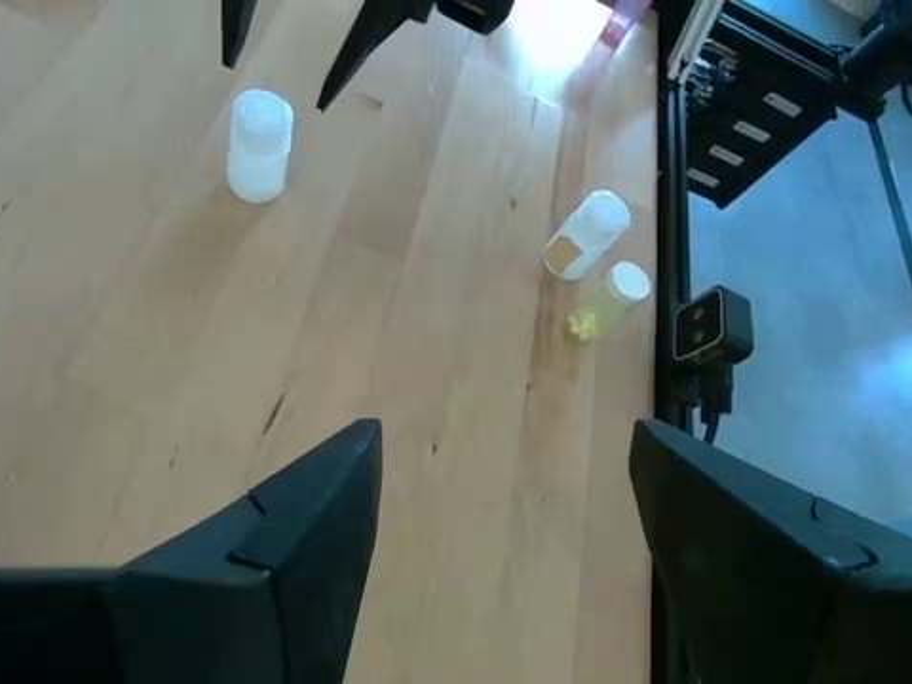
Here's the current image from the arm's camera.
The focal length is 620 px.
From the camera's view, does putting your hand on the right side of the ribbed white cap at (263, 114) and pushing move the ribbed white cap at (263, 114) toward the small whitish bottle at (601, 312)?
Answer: no
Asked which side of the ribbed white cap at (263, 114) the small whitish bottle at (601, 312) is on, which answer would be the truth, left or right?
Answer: right
